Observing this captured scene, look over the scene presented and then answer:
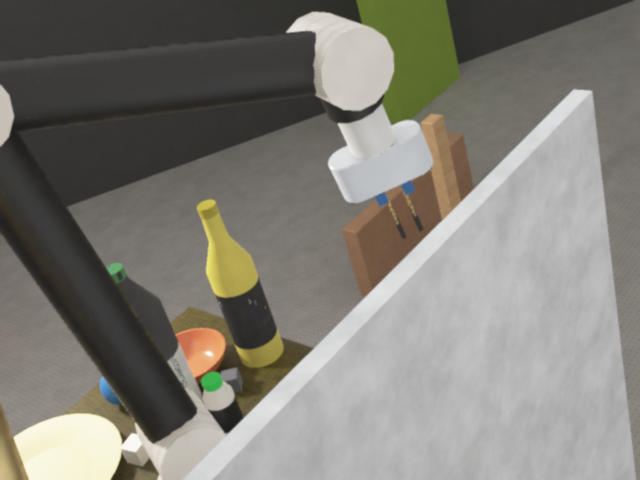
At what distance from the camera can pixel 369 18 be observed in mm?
3588

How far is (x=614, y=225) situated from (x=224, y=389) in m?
1.830

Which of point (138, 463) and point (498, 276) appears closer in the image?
point (498, 276)

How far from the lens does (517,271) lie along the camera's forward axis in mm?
882

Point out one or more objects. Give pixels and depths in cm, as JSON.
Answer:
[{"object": "cube", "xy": [134, 451], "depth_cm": 139.7}, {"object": "bottle", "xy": [221, 402], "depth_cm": 137.3}]

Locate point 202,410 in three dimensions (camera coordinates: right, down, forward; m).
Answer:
(-0.162, 0.235, 1.272)

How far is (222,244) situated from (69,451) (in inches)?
16.50

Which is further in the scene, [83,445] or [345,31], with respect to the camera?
[83,445]

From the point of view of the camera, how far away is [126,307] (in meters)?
1.139

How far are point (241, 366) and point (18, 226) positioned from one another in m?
0.614

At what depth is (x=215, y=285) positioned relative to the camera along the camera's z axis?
146.3cm

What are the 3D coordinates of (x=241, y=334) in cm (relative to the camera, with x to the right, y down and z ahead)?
(-12.8, 15.5, 150.6)

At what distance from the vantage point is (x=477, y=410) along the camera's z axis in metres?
0.870

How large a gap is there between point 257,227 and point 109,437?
78.29 inches

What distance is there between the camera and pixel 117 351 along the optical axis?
1.136m

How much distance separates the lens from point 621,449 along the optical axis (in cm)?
117.2

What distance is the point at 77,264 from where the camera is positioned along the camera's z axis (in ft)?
3.512

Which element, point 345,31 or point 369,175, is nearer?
point 345,31
